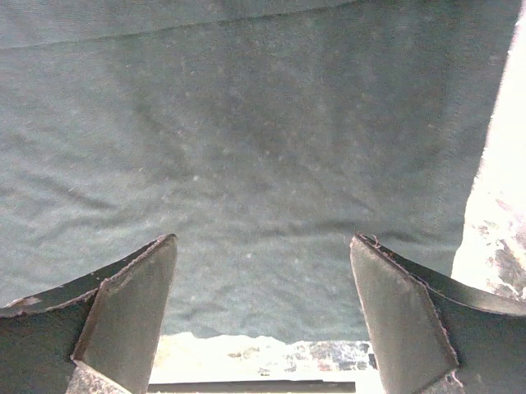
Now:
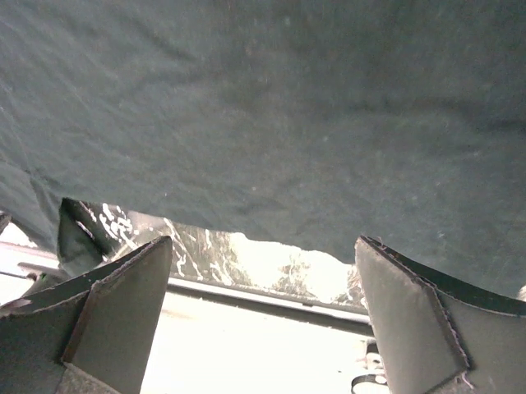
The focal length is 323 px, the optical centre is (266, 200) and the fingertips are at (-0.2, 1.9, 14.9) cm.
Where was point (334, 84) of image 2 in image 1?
[246, 218]
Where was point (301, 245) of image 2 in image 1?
[248, 335]
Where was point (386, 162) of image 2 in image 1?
[304, 266]
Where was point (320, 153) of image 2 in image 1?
[247, 265]
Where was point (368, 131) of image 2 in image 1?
[284, 247]
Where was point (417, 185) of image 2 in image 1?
[333, 279]
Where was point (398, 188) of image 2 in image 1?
[318, 283]
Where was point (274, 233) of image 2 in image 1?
[219, 329]
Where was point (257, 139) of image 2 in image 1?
[187, 261]
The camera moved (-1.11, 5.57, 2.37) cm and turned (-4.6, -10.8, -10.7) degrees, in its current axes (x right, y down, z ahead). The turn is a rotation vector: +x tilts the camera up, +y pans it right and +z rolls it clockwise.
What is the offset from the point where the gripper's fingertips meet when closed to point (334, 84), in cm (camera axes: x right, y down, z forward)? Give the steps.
Match in image 1: (246, 218)
Lens distortion: small
Without the rotation = (246, 218) rotated by (4.6, 10.8, 10.7) degrees = (306, 194)
Disparity in y = 194 − 84 = 110 px
Pixels from centre = 194 − 200 = -6 px
Depth = (focal length × move down − pixels from centre × move ahead) / disparity = (323 × 5.57 − (-6) × 2.37) / 110 = (1799.11 − (-14.22)) / 110 = 1813.33 / 110 = 16.5 cm
Right of the camera = (x − centre x) × depth / focal length = (334 − 266) × 16.5 / 323 = 3.5 cm
Down from the camera = (y − centre y) × depth / focal length = (84 − 200) × 16.5 / 323 = -5.9 cm
Offset = (right, down, depth) − fingertips = (3.5, -5.9, 16.5) − (-0.2, 1.9, 14.9) = (3.7, -7.8, 1.6) cm
Would closing now pinch that exact spot? no
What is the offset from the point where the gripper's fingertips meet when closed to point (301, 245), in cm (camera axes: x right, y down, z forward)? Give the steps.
Match in image 1: (248, 335)
Lens distortion: small
Without the rotation = (248, 335) rotated by (4.6, 10.8, 10.7) degrees = (287, 306)
Disparity in y = 306 − 245 = 61 px
Pixels from centre = 306 − 200 = 106 px
Depth = (focal length × move down − pixels from centre × move ahead) / disparity = (323 × 5.57 − 106 × 2.37) / 61 = (1799.11 − 251.22) / 61 = 1547.89 / 61 = 25.4 cm
Right of the camera = (x − centre x) × depth / focal length = (301 − 266) × 25.4 / 323 = 2.8 cm
Down from the camera = (y − centre y) × depth / focal length = (245 − 200) × 25.4 / 323 = 3.5 cm
Offset = (right, down, depth) − fingertips = (2.8, 3.5, 25.4) − (-0.2, 1.9, 14.9) = (3.0, 1.6, 10.5) cm
Would closing now pinch that exact spot? no
